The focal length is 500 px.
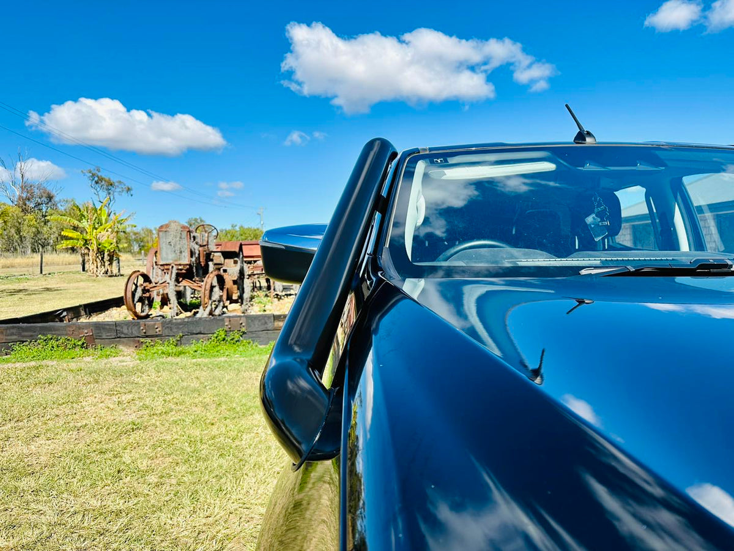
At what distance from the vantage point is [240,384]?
16.5 feet

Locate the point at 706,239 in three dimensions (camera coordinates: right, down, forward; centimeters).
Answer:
(128, -14, 187)

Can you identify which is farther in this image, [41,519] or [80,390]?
[80,390]

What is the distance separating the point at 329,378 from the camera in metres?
1.23

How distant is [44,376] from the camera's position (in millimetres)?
5242

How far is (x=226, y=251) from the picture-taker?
1168 centimetres

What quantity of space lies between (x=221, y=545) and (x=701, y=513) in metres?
2.46

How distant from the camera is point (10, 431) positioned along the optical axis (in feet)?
12.5

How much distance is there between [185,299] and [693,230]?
37.1 feet

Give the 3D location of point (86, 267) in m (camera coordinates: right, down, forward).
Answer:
(-18.80, -0.51, 33.31)

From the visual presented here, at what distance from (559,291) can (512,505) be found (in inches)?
24.6

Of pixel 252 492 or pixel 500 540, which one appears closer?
pixel 500 540

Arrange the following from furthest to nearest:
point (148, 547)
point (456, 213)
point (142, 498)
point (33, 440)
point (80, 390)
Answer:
point (80, 390) > point (33, 440) > point (142, 498) > point (148, 547) > point (456, 213)

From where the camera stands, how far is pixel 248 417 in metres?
4.14

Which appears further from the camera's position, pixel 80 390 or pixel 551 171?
pixel 80 390

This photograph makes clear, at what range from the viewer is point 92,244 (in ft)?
87.5

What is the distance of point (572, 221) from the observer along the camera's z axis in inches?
60.9

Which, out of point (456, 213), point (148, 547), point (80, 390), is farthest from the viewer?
point (80, 390)

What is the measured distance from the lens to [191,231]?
1071 cm

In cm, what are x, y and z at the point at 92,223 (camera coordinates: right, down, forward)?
(-1504, -286, 2719)

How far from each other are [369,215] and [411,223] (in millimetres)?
461

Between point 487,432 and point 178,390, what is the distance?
4.84 metres

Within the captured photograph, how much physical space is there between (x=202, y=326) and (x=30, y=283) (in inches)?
724
